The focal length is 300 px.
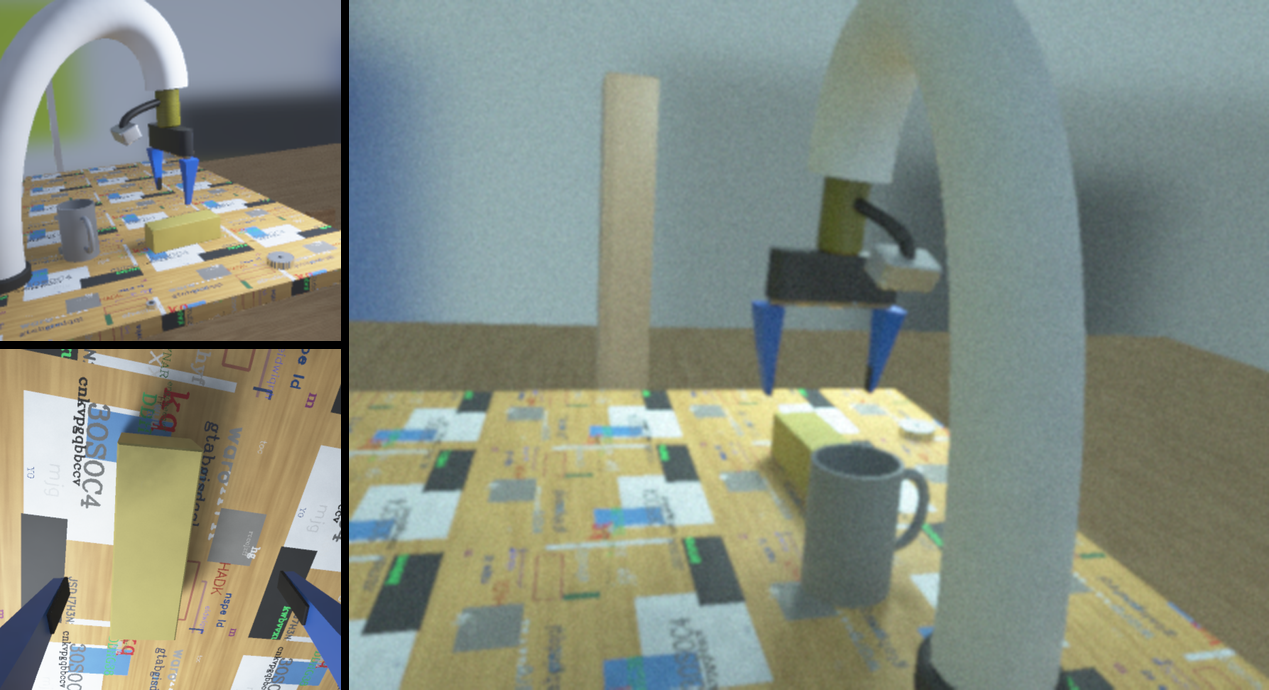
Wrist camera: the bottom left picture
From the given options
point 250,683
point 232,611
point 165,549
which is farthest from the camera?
point 250,683

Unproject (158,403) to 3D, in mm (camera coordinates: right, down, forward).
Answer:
(-8, -76, 196)

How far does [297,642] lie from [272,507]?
0.149 metres

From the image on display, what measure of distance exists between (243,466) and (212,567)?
0.285 ft

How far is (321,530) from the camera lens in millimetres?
247

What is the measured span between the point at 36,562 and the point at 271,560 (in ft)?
0.629

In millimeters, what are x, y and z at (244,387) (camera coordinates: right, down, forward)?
(49, -87, 198)

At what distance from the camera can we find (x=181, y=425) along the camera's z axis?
20.3 cm

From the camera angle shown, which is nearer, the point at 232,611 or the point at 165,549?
the point at 165,549

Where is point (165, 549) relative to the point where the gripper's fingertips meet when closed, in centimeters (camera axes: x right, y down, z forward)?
(-0.6, -1.1, 4.3)

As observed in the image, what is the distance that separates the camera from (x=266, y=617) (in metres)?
0.278

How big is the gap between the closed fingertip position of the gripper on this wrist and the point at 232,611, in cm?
14.8

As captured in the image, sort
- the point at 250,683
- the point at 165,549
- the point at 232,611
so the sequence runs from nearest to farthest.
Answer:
the point at 165,549 < the point at 232,611 < the point at 250,683

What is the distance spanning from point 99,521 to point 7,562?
80 millimetres

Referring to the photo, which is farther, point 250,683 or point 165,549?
point 250,683

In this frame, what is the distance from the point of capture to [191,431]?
20.5 cm

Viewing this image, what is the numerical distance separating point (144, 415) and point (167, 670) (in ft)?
0.781

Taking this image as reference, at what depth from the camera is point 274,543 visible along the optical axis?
0.247 meters

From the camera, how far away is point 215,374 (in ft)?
0.632

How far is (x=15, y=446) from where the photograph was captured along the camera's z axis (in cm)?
19.7

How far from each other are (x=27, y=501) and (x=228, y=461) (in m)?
0.147

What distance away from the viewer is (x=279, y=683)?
315 mm

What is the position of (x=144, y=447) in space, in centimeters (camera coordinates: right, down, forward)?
(-1.4, -3.9, 16.1)

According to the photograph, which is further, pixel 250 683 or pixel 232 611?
pixel 250 683

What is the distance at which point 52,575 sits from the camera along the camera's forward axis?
238mm
